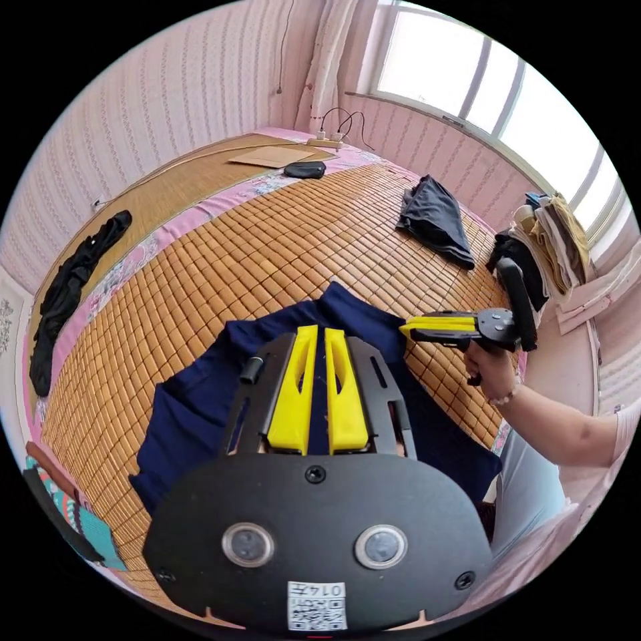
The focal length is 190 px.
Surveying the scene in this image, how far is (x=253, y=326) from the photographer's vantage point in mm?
269

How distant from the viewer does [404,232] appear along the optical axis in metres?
0.429

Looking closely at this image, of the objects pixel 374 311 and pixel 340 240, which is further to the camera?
pixel 340 240

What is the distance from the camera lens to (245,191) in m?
0.458

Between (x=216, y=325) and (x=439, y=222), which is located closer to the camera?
(x=216, y=325)

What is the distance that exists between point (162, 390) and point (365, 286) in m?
0.389

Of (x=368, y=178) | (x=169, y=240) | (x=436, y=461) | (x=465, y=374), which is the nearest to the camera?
(x=436, y=461)

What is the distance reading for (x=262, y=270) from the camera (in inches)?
13.13

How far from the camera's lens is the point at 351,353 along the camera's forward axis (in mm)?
99

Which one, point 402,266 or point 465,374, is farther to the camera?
point 402,266

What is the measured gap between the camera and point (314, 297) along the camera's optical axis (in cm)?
32.0

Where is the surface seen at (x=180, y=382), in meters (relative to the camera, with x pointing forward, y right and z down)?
(0.228, -0.213, 0.084)

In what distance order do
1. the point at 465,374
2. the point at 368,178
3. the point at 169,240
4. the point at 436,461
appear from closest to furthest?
the point at 436,461, the point at 465,374, the point at 169,240, the point at 368,178

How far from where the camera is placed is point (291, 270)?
0.339 metres

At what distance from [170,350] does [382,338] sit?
354 millimetres

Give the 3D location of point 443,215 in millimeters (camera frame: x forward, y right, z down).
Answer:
(419, 351, -324)

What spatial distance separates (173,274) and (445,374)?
0.570 meters

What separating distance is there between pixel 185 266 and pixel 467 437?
0.639 metres

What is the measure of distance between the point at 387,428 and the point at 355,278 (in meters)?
0.316

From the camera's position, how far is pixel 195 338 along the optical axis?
26.9 centimetres

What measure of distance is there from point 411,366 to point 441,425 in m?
0.113

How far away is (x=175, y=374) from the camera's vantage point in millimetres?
230

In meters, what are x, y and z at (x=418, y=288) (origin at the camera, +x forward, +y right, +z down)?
(0.354, 0.201, -0.080)
